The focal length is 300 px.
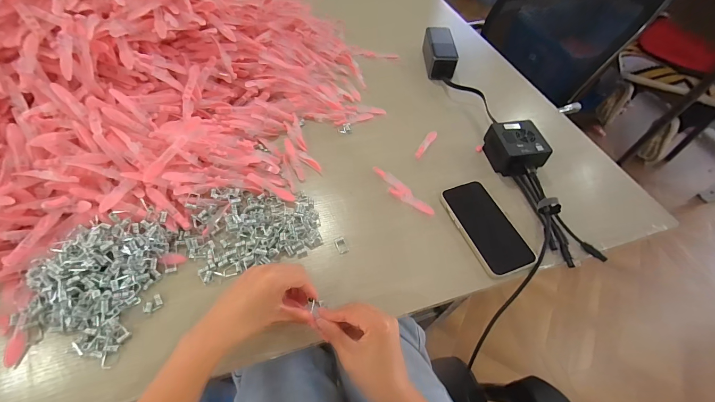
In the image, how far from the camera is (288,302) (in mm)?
357

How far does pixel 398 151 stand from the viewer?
52.3cm

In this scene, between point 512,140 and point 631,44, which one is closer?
point 512,140

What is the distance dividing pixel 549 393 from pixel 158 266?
1.852ft

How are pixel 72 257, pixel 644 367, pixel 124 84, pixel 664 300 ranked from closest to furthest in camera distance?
1. pixel 72 257
2. pixel 124 84
3. pixel 644 367
4. pixel 664 300

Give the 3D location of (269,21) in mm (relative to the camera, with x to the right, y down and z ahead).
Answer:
(-169, -344, 581)

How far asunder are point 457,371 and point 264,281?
47.6 centimetres

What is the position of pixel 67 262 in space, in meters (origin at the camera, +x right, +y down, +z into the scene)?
(-0.334, 0.071, 0.349)

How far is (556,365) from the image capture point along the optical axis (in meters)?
1.025

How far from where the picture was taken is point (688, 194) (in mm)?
1458

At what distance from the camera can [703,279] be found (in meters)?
1.235

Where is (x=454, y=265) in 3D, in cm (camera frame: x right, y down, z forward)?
(13.0, 8.6, 40.6)

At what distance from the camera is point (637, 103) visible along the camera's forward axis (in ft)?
5.072

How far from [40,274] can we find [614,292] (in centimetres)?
157.1

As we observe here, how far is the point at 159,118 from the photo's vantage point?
45.7 cm

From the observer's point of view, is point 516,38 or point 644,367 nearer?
point 644,367

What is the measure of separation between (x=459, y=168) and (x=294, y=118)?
299 millimetres

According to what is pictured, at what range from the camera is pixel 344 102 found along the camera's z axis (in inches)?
23.00

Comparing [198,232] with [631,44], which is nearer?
[198,232]

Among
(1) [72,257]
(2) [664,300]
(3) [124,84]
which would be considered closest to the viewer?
(1) [72,257]

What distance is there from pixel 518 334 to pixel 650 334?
1.710 ft

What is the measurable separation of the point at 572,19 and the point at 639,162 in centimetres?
78.1

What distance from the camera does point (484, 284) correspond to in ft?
1.276
